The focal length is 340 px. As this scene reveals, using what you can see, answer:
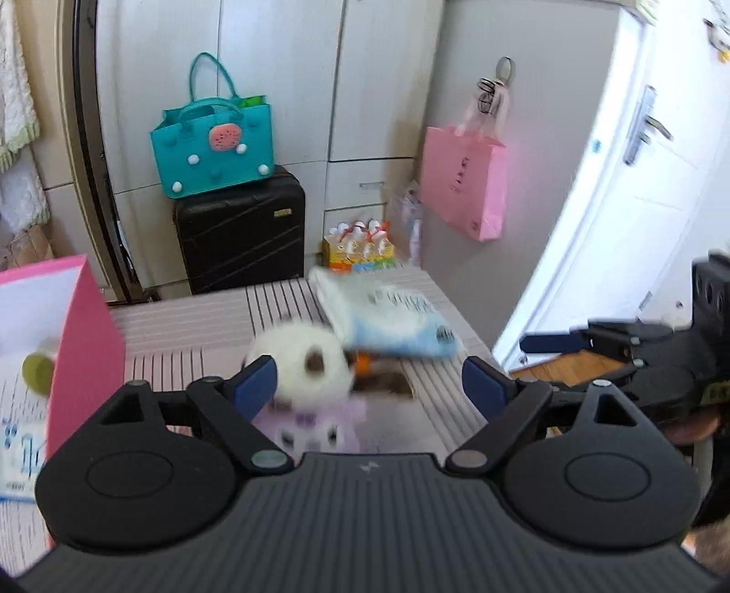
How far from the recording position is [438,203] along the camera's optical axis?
1004 mm

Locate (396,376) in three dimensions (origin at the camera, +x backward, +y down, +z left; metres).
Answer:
(-0.292, 0.084, -0.025)

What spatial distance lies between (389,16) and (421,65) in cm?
21.5

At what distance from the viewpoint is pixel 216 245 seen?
82.2 cm

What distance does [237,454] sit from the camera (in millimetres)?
62

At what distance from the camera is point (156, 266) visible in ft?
3.28

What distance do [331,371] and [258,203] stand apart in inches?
27.17

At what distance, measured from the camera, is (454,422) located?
0.28m

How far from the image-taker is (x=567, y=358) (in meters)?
1.22

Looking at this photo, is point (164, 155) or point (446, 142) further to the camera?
point (446, 142)

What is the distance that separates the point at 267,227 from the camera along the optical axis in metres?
0.87

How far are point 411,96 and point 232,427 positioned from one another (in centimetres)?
118.5

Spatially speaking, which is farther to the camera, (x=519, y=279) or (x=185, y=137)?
(x=519, y=279)

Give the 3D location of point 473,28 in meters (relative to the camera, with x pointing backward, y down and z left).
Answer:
(-0.800, -0.780, -0.327)

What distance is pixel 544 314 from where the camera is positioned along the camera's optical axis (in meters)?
0.94

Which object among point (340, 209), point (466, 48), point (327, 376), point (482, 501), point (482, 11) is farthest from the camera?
point (340, 209)

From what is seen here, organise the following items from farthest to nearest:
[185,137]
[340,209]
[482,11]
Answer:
1. [340,209]
2. [482,11]
3. [185,137]

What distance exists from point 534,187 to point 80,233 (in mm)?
1432

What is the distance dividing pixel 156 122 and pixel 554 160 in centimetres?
102.9

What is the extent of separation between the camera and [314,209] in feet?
3.85

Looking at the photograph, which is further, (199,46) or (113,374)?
(199,46)

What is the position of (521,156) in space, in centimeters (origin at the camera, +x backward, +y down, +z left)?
(-76.0, -31.5, -38.9)

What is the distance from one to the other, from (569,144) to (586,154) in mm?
49
